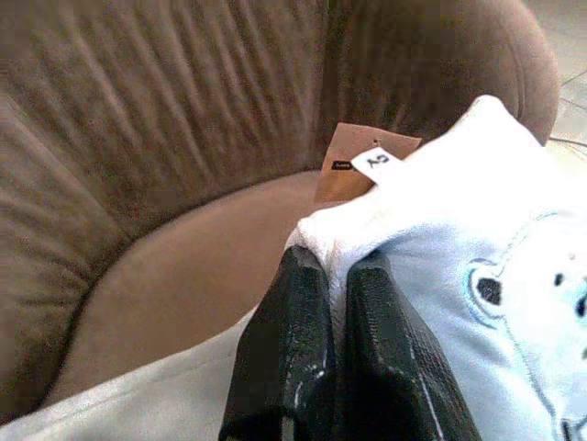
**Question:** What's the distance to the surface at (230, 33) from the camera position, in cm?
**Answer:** ~47.9 centimetres

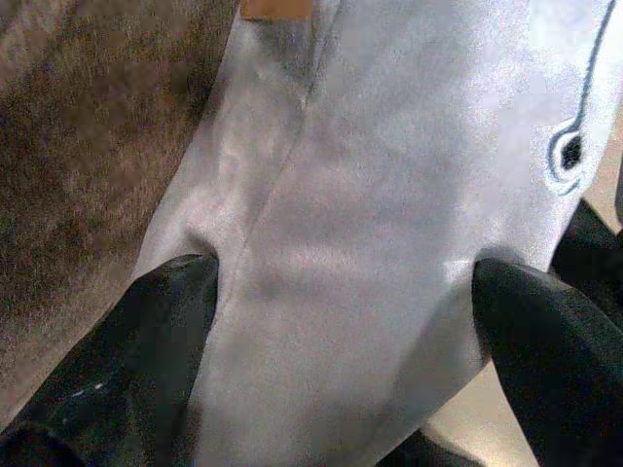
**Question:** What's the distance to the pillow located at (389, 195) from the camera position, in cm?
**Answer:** ~8.9 centimetres

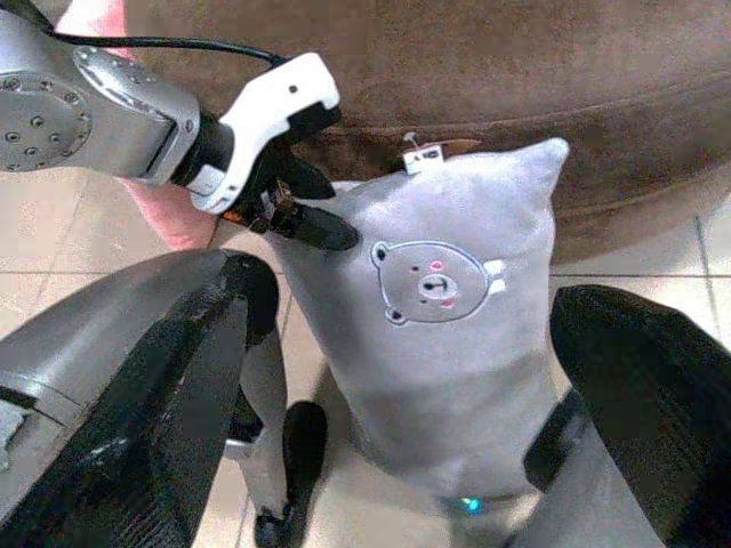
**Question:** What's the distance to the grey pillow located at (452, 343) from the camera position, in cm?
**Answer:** ~36.8 centimetres

